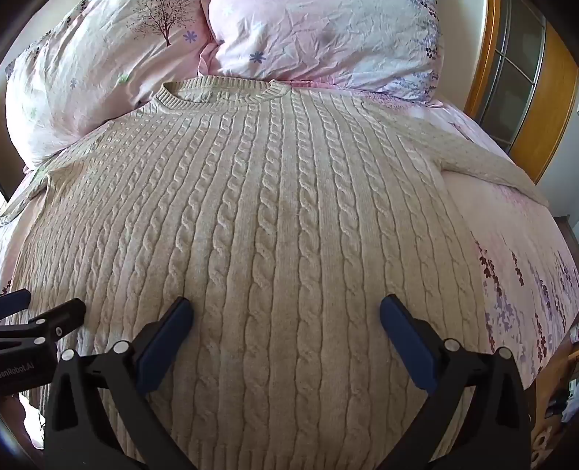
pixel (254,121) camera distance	0.223 m.
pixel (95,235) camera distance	0.129 m.
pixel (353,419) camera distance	0.077 m.
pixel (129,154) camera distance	0.199 m.
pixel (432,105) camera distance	0.340 m.
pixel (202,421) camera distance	0.073 m.
